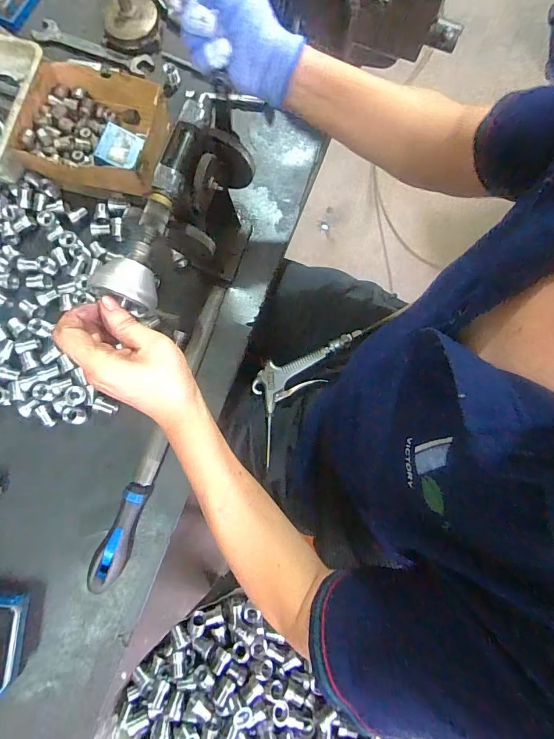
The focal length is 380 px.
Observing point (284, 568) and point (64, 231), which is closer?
point (284, 568)

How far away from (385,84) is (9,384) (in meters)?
0.513

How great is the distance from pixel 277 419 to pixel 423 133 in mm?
389

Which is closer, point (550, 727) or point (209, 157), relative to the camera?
point (550, 727)

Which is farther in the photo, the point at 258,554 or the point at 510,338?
the point at 258,554

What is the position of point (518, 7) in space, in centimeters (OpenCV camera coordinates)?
(84.6, -127.0, 133.1)

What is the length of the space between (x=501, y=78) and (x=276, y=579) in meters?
1.720

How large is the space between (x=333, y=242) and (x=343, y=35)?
64.7cm

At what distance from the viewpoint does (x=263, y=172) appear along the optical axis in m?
0.513

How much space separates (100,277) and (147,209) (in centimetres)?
7.3

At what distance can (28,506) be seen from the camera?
44.0cm

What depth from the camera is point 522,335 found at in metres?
0.207

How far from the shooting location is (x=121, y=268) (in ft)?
0.965

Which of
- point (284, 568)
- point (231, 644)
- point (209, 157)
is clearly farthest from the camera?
point (231, 644)

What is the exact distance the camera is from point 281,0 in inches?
18.85

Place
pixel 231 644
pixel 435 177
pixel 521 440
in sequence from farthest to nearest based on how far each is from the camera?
pixel 231 644
pixel 435 177
pixel 521 440

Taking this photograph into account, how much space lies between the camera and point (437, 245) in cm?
108.4

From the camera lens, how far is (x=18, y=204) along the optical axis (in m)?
0.480

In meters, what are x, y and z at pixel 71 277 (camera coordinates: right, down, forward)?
(-0.252, -0.112, 0.465)

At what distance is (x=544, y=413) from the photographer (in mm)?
171

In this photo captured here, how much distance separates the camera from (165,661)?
43.4cm

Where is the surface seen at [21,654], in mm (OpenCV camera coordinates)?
(-268, 299, 398)

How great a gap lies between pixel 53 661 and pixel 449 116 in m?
0.690
